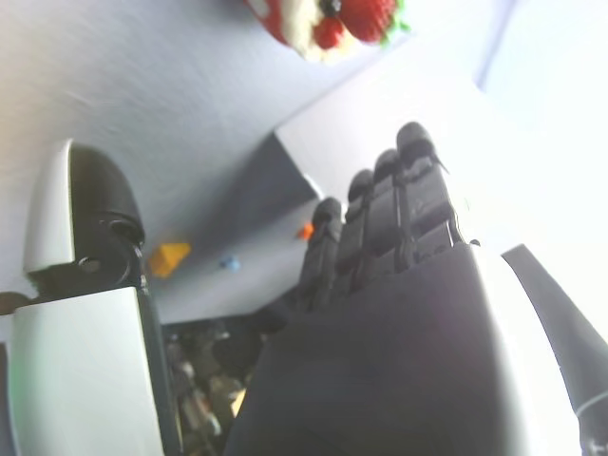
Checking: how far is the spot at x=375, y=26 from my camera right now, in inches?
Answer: 5.2
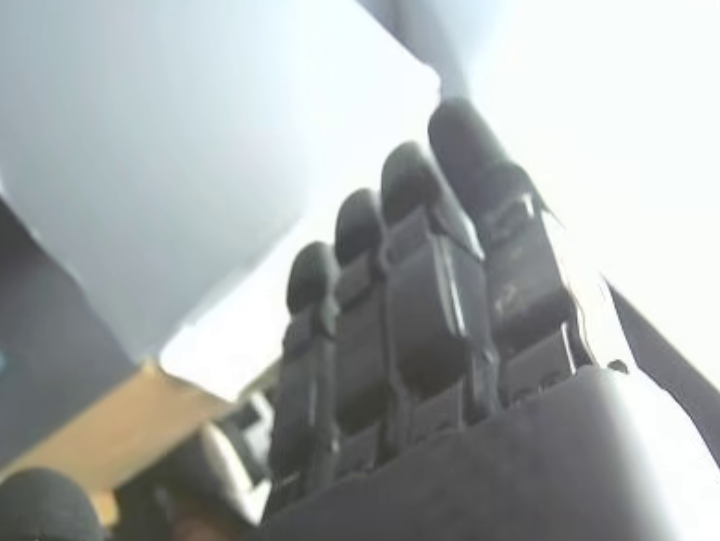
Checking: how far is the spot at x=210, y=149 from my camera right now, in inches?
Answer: 8.7
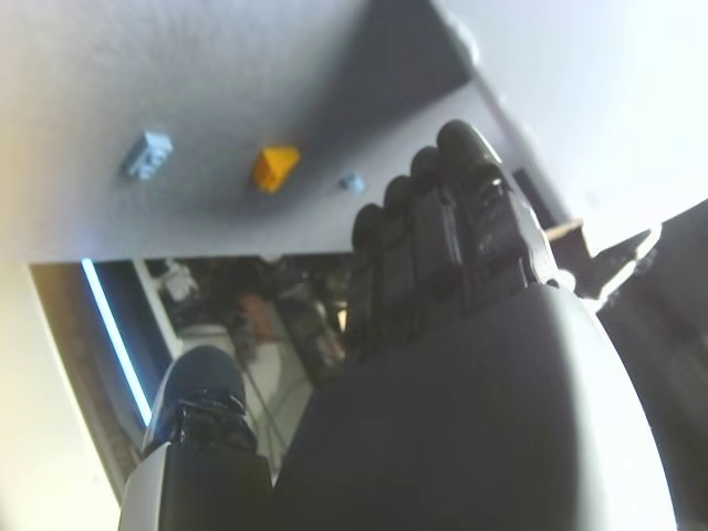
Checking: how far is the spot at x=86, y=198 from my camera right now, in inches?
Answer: 9.9
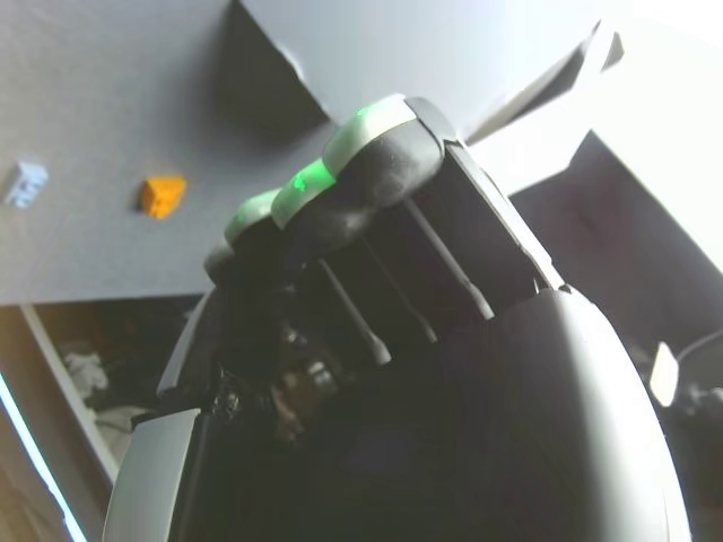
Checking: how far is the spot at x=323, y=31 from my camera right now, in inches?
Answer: 8.5
